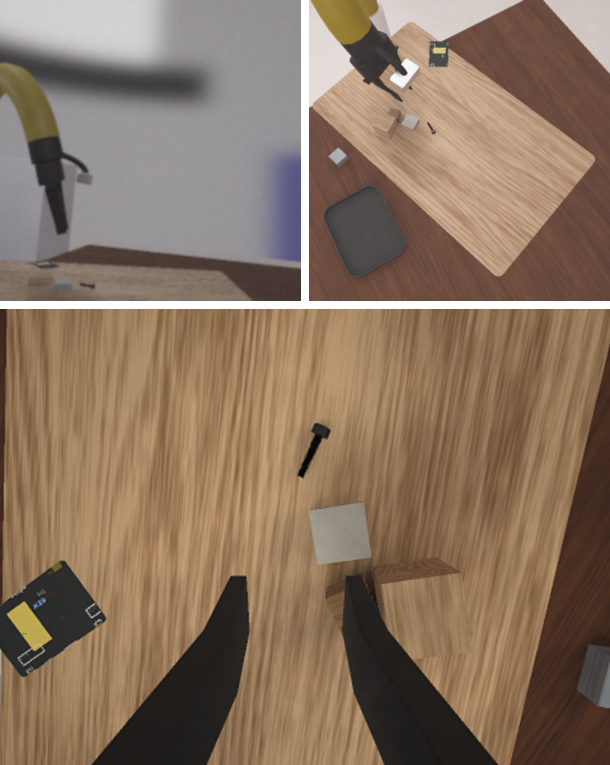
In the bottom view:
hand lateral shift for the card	Left by 18.6 cm.
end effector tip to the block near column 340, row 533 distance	10.3 cm.
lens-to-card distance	25.2 cm.
